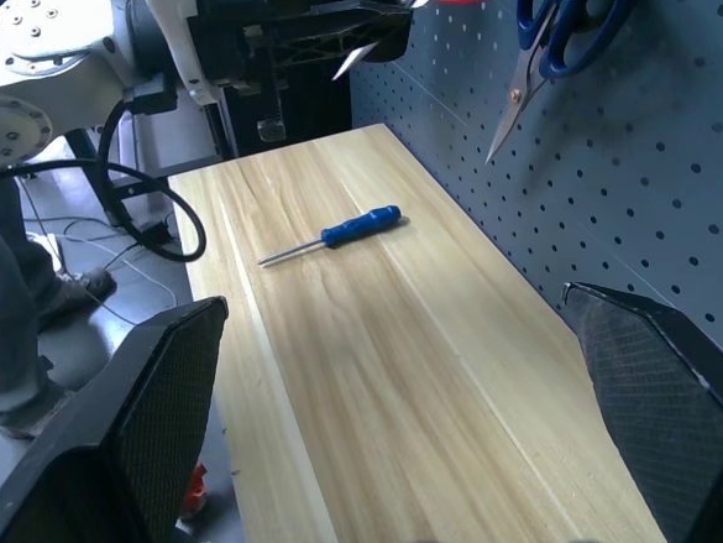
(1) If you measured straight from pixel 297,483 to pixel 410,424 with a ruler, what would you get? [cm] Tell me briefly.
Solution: Best guess: 9 cm.
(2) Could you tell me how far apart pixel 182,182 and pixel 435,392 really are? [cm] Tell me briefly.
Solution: 39 cm
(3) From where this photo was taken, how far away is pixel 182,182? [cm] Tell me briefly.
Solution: Close to 58 cm.
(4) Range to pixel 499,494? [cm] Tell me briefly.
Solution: Maybe 32 cm.
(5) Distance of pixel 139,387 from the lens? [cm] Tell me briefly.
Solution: 7 cm or so.
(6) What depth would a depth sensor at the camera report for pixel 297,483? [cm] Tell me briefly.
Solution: Looks like 33 cm.
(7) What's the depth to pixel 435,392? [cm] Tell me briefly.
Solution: It's 37 cm away.
